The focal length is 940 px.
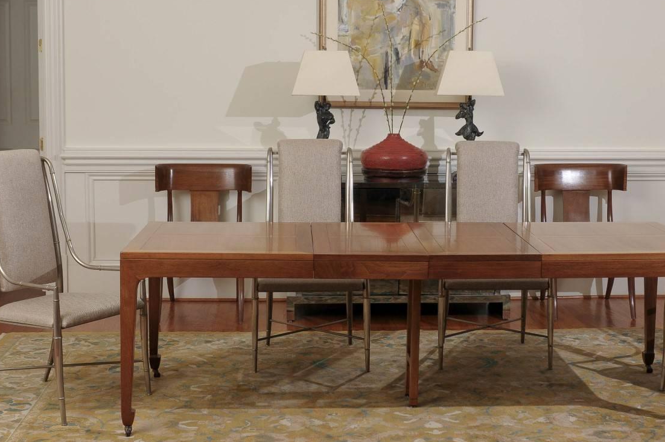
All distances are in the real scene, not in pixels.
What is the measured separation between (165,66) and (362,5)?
3.98 ft

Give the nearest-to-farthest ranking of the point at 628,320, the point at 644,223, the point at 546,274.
the point at 546,274
the point at 644,223
the point at 628,320

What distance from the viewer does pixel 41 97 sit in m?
5.63

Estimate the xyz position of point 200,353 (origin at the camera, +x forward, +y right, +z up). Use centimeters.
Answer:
(456, -63, -63)

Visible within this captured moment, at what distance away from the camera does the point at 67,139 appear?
5618 mm

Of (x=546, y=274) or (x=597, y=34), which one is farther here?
(x=597, y=34)

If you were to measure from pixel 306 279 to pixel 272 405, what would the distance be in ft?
2.04

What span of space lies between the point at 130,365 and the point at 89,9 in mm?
2806

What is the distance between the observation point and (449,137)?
5674 millimetres

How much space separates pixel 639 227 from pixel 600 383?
2.29 ft

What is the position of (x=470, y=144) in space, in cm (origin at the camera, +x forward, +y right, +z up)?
(474, 70, 39)

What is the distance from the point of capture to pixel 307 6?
218 inches

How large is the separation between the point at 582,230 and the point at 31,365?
2.55 metres

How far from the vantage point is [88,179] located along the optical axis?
5646 millimetres

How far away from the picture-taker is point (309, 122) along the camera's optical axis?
565 centimetres

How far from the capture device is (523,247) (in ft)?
11.4

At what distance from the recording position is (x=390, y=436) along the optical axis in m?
3.41

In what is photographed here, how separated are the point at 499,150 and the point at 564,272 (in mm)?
1475

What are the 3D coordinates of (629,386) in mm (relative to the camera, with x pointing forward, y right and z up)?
(3992, 1279, -711)

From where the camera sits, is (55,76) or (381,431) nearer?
(381,431)

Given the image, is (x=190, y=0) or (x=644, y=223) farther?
(x=190, y=0)

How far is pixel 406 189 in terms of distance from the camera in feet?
16.9

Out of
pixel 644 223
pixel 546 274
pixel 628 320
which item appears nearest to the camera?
pixel 546 274
